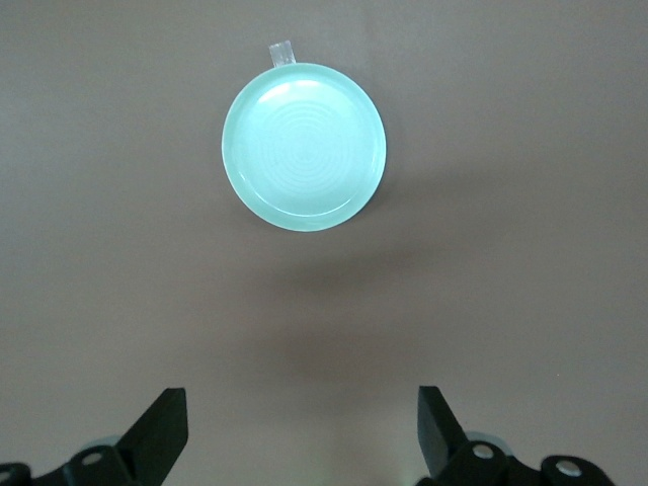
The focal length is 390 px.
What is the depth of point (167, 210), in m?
0.481
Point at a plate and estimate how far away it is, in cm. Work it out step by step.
Position in the image: (305, 147)
Edge pixels: (245, 88), (363, 206)
Span in the image = √((363 − 245)² + (206 − 88)²) = 167 px
True span ≈ 18.7 cm
Distance from the camera = focal length × true span / span in the image = 390 × 18.7 / 167 = 43.7 cm
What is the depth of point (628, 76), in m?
0.410
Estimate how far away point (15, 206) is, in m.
0.488
